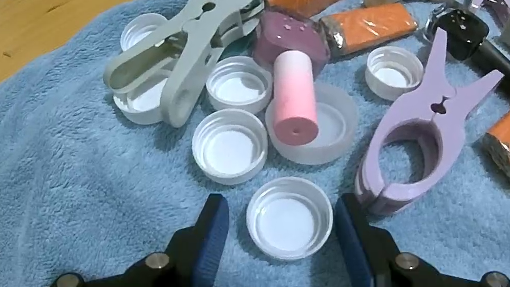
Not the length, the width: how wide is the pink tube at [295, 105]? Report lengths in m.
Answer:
I'd put it at 0.016 m.
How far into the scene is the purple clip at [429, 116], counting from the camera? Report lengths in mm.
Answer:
Close to 126 mm.
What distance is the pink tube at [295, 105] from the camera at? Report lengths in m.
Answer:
Roughly 0.117 m from the viewpoint.
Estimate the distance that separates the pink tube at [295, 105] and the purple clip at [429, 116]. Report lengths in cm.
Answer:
That's roughly 6.0 cm.
